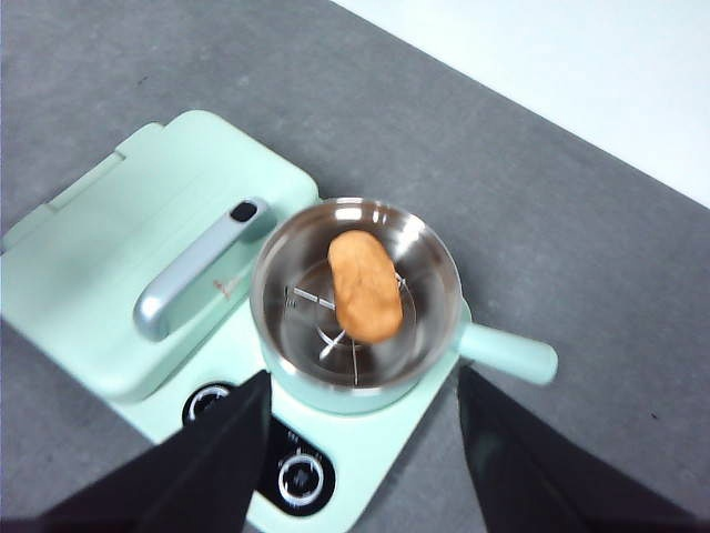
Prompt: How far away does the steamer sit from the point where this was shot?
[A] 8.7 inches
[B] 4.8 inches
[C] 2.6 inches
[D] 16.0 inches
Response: D

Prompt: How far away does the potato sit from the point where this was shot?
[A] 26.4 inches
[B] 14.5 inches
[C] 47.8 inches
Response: B

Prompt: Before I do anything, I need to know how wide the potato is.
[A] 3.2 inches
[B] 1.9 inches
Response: B

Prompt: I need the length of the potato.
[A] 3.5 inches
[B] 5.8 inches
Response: A

